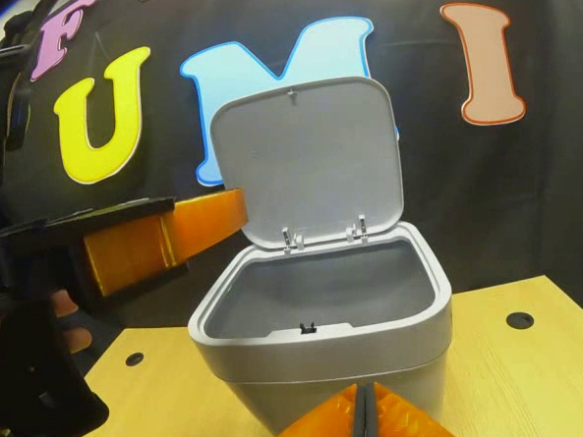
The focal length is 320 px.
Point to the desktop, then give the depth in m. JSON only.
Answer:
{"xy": [568, 403], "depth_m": 0.252}

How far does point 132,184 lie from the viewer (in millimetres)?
618

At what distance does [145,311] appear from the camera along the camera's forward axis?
2.555ft

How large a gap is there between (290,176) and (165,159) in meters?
0.36

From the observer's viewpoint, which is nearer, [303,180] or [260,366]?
[260,366]

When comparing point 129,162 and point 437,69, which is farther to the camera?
point 129,162

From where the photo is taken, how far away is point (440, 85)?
477mm

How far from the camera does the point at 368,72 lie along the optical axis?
0.47 meters

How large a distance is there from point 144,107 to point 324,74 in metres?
0.35

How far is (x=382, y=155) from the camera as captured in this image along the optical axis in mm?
312

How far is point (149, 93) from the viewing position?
1.798 ft

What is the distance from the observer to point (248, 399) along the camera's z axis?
219 millimetres

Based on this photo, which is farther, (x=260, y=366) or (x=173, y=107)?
(x=173, y=107)

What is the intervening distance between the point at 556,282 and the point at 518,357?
0.34 meters

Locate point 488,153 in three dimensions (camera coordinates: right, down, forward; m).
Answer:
(0.354, -0.155, 0.516)

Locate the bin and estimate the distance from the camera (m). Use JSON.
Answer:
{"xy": [323, 340], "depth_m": 0.186}

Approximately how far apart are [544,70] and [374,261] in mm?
570

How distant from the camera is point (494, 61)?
1.451ft

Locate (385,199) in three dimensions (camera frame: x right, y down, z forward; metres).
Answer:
(0.099, -0.025, 0.334)
